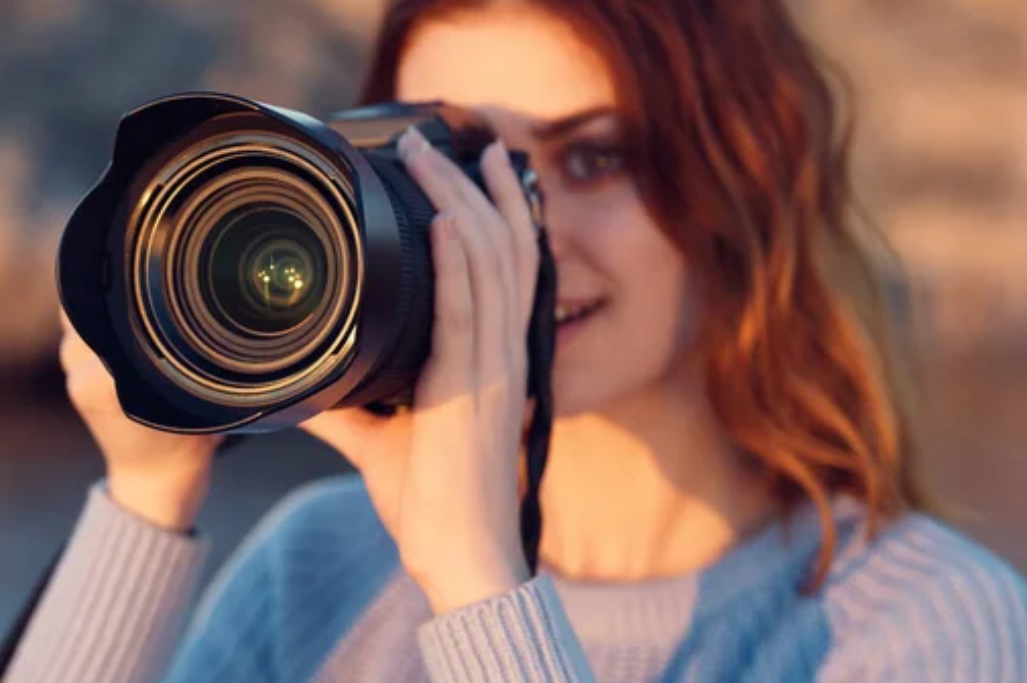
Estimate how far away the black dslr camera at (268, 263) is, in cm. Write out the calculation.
Edges: (56, 263), (432, 263)
Real span ≈ 10.7 cm
Apparent span = 432 − 56 = 376 px
Focal length ≈ 3090 px
Distance = focal length × real span / apparent span = 3090 × 10.7 / 376 = 87.9 cm
